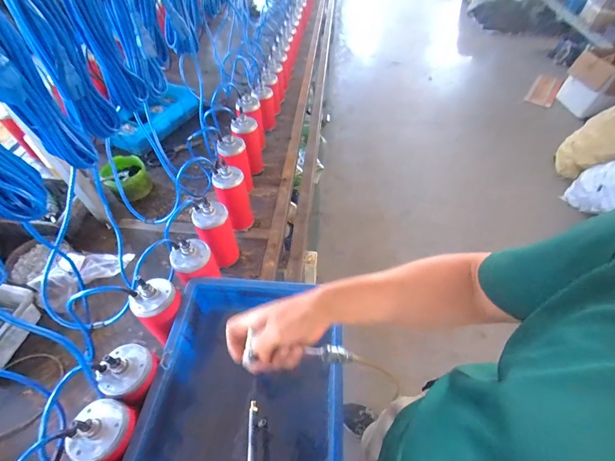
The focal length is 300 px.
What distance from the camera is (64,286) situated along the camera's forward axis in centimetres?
69.3

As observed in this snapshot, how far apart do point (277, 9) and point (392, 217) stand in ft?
4.595

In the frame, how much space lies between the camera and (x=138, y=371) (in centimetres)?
45.0

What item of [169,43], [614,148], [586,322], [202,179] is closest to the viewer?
[586,322]

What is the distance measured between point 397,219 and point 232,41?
1.457 m

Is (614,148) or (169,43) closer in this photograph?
(169,43)

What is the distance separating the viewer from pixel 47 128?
0.436 m

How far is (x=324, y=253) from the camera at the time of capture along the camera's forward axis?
178.2 cm

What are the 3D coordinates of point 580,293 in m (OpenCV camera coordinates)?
(0.217, 0.050, 0.238)

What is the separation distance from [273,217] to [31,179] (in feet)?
1.719

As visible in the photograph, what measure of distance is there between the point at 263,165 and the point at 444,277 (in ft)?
2.316

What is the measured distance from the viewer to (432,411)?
1.273ft

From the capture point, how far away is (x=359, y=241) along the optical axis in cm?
191.9

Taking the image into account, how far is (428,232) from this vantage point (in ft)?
6.473

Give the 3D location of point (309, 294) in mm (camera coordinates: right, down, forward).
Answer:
(3, 90, 417)

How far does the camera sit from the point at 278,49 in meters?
1.246

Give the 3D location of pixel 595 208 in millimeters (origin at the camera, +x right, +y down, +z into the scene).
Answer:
(1641, -123, 1707)

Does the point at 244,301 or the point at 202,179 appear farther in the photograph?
the point at 202,179

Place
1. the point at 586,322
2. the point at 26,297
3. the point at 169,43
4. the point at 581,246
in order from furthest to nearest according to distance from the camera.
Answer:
the point at 169,43, the point at 26,297, the point at 581,246, the point at 586,322

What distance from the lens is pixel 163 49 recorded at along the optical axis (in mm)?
706

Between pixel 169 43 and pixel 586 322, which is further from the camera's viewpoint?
pixel 169 43

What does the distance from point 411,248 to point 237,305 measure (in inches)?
61.22

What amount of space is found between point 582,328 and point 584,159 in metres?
2.216
